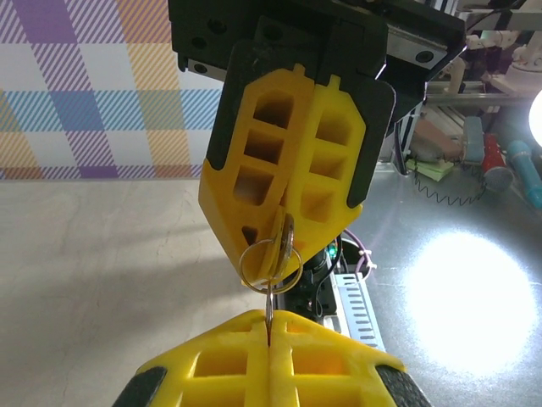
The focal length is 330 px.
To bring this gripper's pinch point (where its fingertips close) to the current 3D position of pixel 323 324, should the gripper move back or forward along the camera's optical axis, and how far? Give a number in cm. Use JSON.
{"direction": "forward", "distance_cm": 35.1}

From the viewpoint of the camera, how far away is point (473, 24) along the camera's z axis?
0.582 m

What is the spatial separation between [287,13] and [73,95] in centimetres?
71.7

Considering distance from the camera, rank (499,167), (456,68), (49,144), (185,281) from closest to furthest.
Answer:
1. (185,281)
2. (499,167)
3. (49,144)
4. (456,68)

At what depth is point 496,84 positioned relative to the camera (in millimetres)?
1097

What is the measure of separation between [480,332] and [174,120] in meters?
0.657

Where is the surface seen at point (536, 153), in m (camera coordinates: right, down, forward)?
(0.606, -0.114, 0.738)

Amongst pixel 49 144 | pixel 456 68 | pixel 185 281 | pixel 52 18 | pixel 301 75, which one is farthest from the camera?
pixel 456 68

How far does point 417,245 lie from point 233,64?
547mm

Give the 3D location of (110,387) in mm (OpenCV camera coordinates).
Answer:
(-179, 210, 378)

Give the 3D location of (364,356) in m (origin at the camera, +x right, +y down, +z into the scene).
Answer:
(0.020, 0.031, 0.067)

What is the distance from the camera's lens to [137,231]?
58.3 cm

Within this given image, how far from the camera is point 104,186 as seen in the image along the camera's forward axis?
0.687 m

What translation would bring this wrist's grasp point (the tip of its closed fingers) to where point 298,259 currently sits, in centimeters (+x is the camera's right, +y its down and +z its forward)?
(0.9, -1.8, 0.9)

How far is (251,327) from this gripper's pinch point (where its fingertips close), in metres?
0.013

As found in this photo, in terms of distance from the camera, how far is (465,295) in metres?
0.482

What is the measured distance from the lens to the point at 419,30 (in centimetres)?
11.4

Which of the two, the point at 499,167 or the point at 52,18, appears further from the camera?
the point at 499,167

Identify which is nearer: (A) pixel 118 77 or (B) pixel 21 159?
(A) pixel 118 77

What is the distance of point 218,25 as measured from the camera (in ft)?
0.369

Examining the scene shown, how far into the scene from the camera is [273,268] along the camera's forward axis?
0.095 metres

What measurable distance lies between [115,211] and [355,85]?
0.610 metres

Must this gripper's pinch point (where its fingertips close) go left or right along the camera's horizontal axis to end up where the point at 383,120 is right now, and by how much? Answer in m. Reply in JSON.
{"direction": "right", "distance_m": 0.035}

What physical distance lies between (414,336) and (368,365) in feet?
1.418

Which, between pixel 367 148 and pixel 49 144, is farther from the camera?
pixel 49 144

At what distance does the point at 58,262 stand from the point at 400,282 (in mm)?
534

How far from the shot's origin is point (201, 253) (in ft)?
1.784
